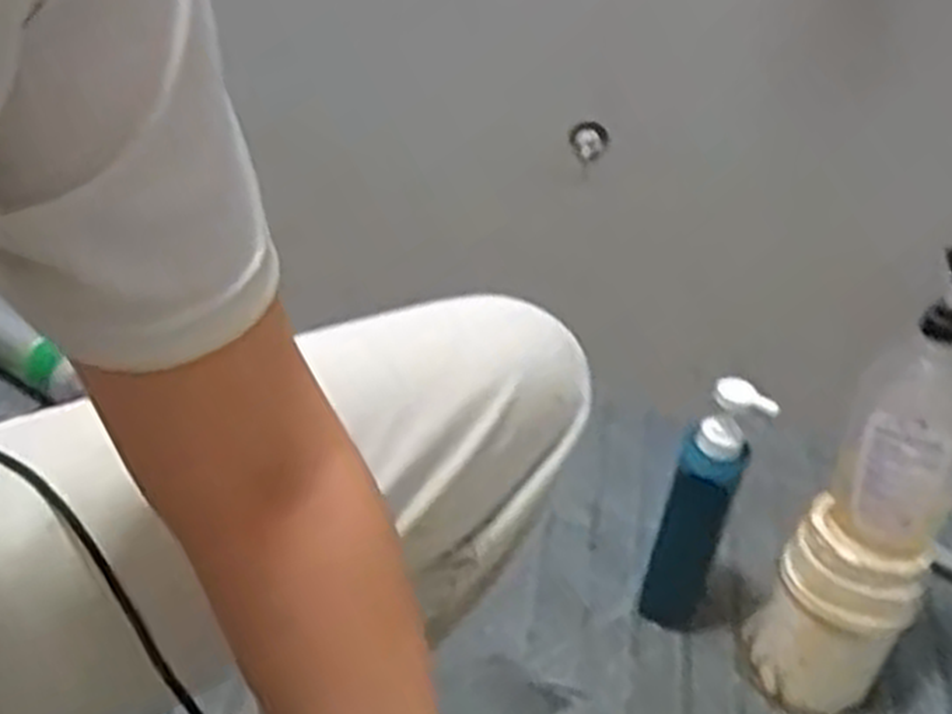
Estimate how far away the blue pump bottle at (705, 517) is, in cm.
96.5
